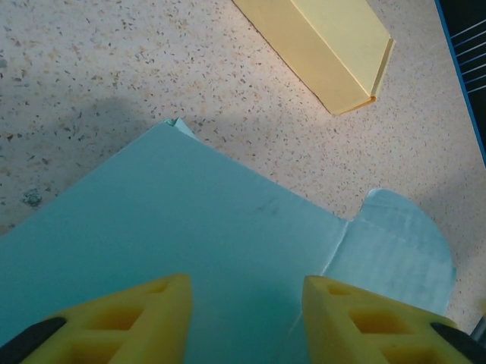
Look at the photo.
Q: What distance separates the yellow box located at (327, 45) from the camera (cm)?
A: 25 centimetres, roughly.
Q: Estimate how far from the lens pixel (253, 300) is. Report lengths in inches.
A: 4 inches or so.
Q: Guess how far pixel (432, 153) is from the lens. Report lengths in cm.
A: I'd estimate 41 centimetres.
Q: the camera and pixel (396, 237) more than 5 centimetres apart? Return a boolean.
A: true
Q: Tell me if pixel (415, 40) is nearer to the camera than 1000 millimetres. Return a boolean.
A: true
